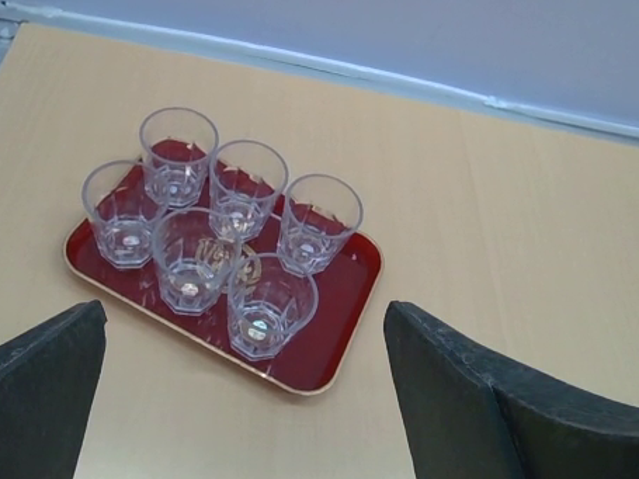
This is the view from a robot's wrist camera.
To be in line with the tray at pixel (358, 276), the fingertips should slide 8.8 cm to the right.
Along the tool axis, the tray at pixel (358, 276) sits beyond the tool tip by 20.9 cm.
